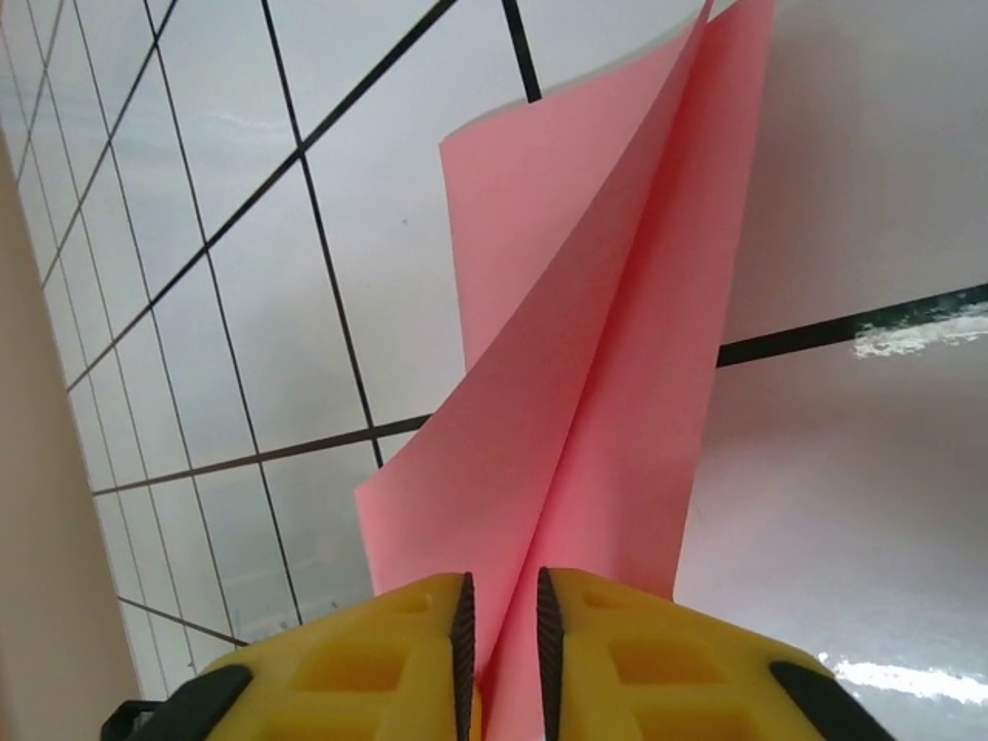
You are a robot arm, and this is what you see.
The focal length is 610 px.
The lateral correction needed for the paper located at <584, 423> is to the right.
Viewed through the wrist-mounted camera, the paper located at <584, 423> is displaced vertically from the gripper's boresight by 0.6 centimeters up.
